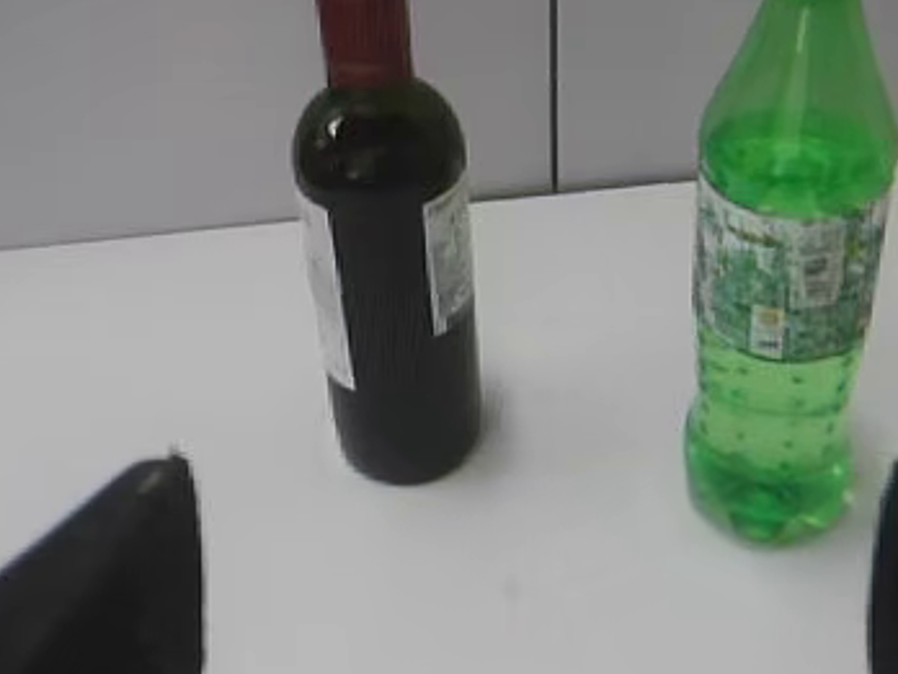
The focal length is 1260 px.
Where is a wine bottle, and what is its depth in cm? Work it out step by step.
Pixel: (383, 241)
Opposite edges: (297, 190), (467, 178)
Apparent size = √((467 − 297)² + (190 − 178)²) = 170 px
Real size ≈ 5.6 cm
Depth = focal length × real size / apparent size = 1260 × 5.6 / 170 = 41.5 cm
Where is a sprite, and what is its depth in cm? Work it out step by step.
Pixel: (788, 241)
Opposite edges: (696, 212), (886, 224)
Apparent size = √((886 − 696)² + (224 − 212)²) = 190 px
Real size ≈ 5.6 cm
Depth = focal length × real size / apparent size = 1260 × 5.6 / 190 = 37.1 cm
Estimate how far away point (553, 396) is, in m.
0.516
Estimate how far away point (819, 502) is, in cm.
44.3
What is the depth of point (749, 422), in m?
0.418
